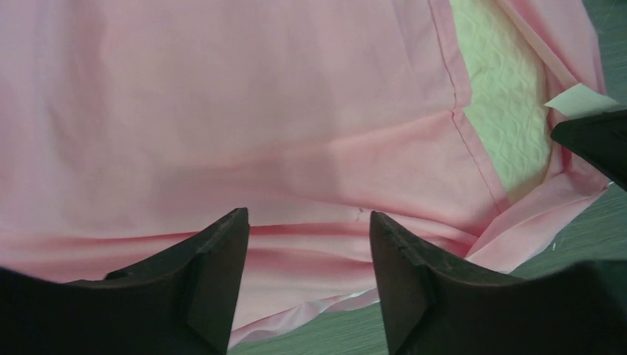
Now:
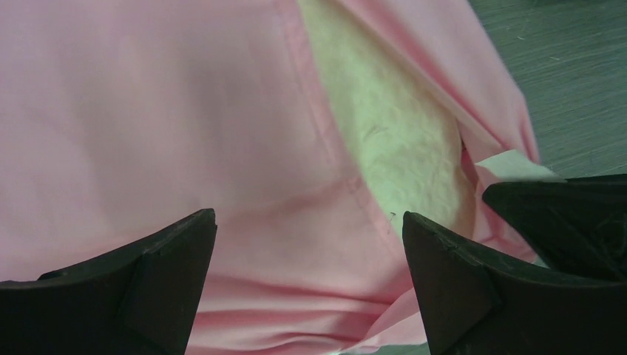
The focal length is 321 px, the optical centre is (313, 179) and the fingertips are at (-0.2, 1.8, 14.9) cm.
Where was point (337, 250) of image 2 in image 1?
[441, 179]
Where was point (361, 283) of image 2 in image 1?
[461, 213]
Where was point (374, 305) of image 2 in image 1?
[469, 235]
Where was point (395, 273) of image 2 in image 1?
[489, 207]
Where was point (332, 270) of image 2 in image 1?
[436, 197]
